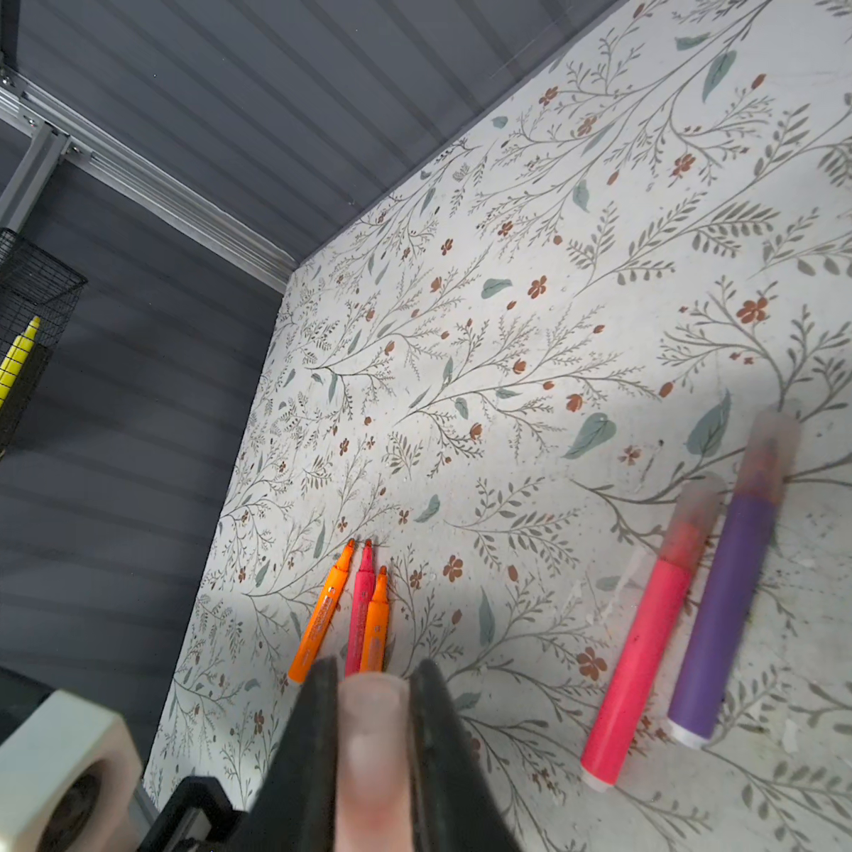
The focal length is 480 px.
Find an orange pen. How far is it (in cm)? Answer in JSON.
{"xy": [338, 578], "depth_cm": 40.2}
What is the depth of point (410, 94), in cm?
54.7
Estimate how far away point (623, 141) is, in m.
0.338
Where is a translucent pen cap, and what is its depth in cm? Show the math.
Location: (768, 456)
Edges: (756, 496), (782, 413)
Span in the image = sqrt((782 - 756)^2 + (496 - 413)^2) = 87 px
True span ≈ 3.6 cm
Depth = focal length * true span / span in the image = 480 * 3.6 / 87 = 19.9 cm
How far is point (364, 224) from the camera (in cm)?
65.0
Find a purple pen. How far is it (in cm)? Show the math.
Location: (730, 587)
Edges: (684, 744), (781, 414)
Span in the image = sqrt((781 - 684)^2 + (744 - 414)^2) = 344 px
True span ≈ 13.4 cm
Depth = focal length * true span / span in the image = 480 * 13.4 / 344 = 18.7 cm
